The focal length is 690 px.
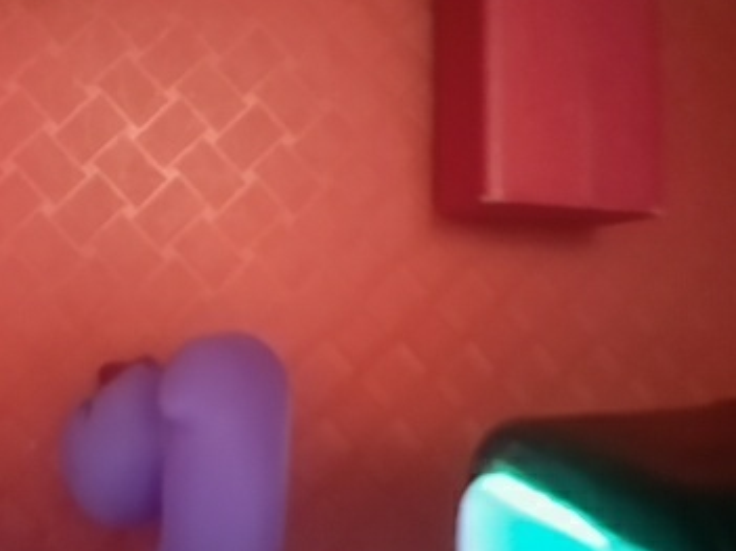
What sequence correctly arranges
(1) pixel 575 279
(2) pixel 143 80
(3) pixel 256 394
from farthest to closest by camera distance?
(1) pixel 575 279 > (2) pixel 143 80 > (3) pixel 256 394

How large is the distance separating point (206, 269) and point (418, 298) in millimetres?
34

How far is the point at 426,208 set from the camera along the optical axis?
11.3cm

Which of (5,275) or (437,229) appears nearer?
(5,275)

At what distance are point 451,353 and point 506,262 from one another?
1.7 centimetres

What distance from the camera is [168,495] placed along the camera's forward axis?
7.0 cm

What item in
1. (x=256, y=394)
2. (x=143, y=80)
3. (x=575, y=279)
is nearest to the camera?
(x=256, y=394)

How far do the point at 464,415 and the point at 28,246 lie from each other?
0.236 ft

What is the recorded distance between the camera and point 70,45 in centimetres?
9.5

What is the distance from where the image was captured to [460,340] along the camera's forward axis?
0.114 m

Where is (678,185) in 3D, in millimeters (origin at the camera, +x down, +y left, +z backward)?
(-16, -54, -130)

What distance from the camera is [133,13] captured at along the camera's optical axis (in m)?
0.098

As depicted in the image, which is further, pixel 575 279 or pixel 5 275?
pixel 575 279

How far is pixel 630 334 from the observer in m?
0.125

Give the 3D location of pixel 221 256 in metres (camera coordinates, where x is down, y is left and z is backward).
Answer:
(-0.003, 0.021, -0.101)

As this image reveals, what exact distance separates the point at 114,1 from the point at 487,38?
2.13 inches

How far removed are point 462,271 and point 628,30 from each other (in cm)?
4.2

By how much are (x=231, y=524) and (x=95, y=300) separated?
0.041 m

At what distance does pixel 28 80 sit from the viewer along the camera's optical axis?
0.093 m

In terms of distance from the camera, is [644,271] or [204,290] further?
[644,271]

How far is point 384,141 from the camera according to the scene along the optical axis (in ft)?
0.365

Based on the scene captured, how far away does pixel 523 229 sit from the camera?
0.119 m

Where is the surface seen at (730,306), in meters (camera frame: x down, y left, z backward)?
(0.006, -0.064, -0.133)
